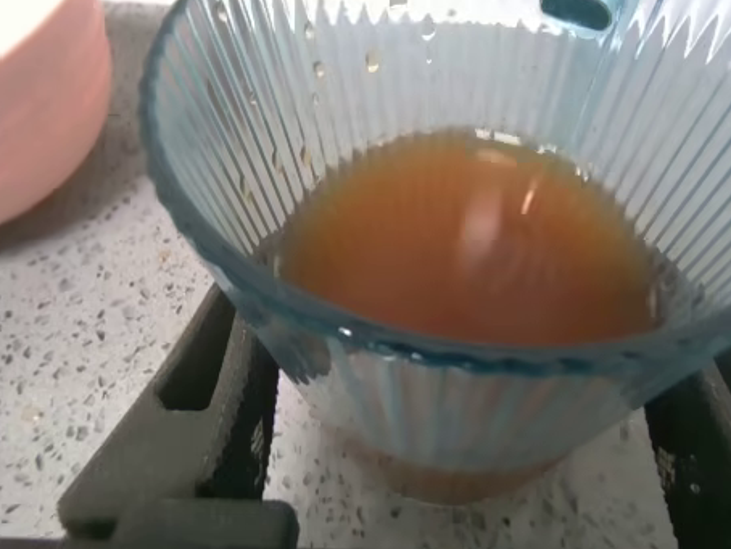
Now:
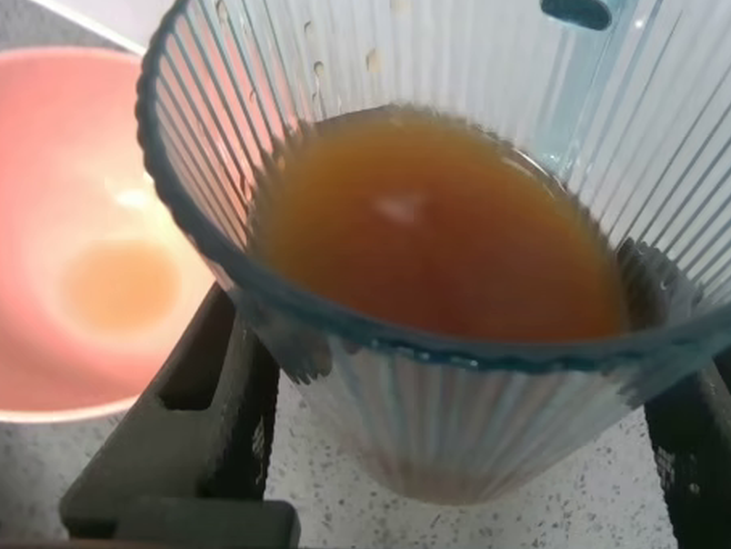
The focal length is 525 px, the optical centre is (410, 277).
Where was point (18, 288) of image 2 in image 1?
out of view
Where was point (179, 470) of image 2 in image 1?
on the gripper
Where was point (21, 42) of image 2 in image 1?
out of view
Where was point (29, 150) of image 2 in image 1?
out of view
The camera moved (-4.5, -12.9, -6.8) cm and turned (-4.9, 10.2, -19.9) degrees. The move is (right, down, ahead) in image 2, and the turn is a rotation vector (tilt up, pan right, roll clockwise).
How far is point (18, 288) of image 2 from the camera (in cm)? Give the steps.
Match in image 1: out of view, so can't triangulate
Depth by eye ~ 21.7 cm
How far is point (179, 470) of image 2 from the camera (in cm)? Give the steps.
Match in image 1: it moves with the camera, so can't triangulate
Depth by eye ~ 6.9 cm
